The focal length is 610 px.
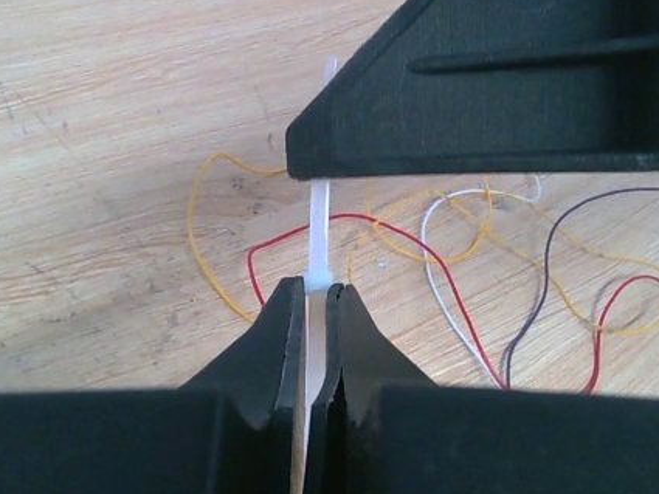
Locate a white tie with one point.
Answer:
(317, 229)

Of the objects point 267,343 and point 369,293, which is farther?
point 369,293

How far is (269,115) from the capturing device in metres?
0.38

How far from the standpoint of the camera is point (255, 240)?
32.1cm

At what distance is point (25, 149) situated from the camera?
0.32m

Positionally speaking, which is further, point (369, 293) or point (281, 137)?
point (281, 137)

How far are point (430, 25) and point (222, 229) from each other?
8.27 inches

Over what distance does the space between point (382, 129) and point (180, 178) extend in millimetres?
220

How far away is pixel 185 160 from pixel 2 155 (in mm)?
95

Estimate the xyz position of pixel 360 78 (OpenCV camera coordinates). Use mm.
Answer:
(7, -38, 134)

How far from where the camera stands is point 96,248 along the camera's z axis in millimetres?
293

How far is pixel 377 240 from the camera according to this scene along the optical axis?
343 millimetres

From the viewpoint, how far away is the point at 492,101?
0.13m

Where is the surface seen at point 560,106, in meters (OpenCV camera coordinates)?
(0.048, -0.029, 0.126)

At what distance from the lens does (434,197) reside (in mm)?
377

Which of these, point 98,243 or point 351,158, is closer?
point 351,158

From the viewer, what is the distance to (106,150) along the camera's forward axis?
0.33m

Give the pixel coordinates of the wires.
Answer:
(487, 237)

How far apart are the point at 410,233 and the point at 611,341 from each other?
0.13 metres
